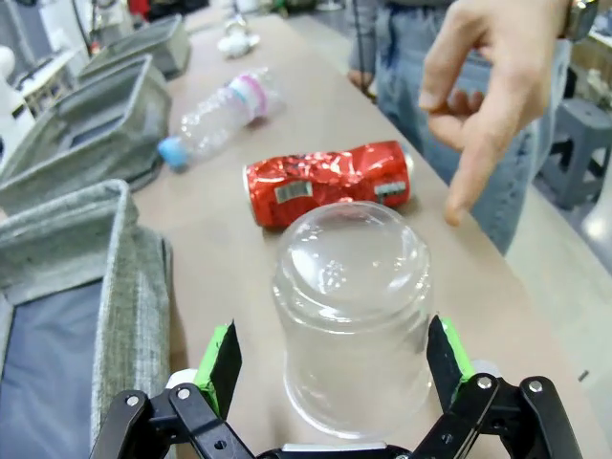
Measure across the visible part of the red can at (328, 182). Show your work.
Physical size ≈ 12.2 cm
Opposite edges: (250, 198), (412, 166)
Apparent size = √((412 − 250)² + (198 − 166)²) = 165 px
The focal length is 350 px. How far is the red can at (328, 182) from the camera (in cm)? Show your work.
Depth = focal length × physical size / apparent size = 350 × 12.2 / 165 = 25.9 cm
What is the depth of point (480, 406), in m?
0.078
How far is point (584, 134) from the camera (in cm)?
115.5
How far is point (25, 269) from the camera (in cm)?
27.7
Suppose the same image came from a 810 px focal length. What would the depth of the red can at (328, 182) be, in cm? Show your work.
Depth = focal length × physical size / apparent size = 810 × 12.2 / 165 = 59.9 cm
